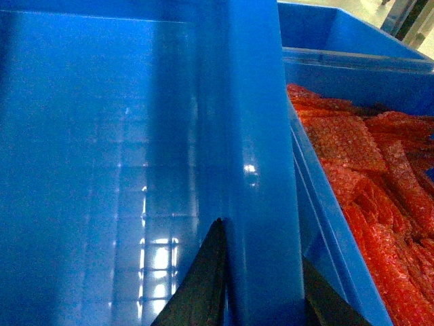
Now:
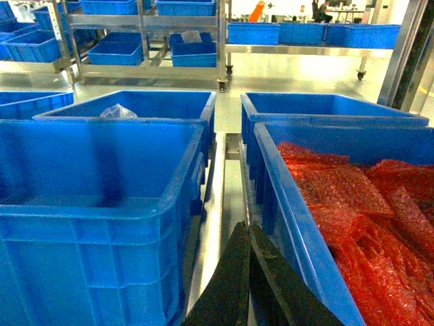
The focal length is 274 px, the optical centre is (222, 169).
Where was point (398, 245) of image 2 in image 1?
[389, 204]
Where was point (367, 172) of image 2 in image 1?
[368, 121]
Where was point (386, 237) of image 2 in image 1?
[381, 197]
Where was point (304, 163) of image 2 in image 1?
[308, 108]
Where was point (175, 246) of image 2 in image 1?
hidden
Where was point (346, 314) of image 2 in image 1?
[371, 304]
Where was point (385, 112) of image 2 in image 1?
[391, 46]
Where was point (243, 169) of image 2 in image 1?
hidden
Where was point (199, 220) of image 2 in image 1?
hidden
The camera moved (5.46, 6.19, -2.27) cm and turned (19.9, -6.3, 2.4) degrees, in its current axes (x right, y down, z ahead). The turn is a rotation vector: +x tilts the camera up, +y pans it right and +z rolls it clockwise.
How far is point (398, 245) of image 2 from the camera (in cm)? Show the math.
Match in image 1: (389, 204)
Lens distortion: small
Corrected for the turn = (389, 204) rotated by (-19.9, 6.3, -2.4) degrees = (461, 308)
Disparity in x = 461 - 398 = 63 px
Pixels from centre = 461 - 222 = 239 px
Depth = (focal length * move right - pixels from centre * move ahead) / disparity = (274 * 5.46 - 239 * (-2.27)) / 63 = (1496.04 - (-542.53)) / 63 = 2038.57 / 63 = 32.4 cm
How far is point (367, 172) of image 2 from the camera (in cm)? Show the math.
Match in image 1: (368, 121)
Lens distortion: small
Corrected for the turn = (368, 121) rotated by (-19.9, 6.3, -2.4) degrees = (408, 210)
Disparity in x = 408 - 367 = 41 px
Pixels from centre = 408 - 222 = 186 px
Depth = (focal length * move right - pixels from centre * move ahead) / disparity = (274 * 5.46 - 186 * (-2.27)) / 41 = (1496.04 - (-422.22)) / 41 = 1918.26 / 41 = 46.8 cm
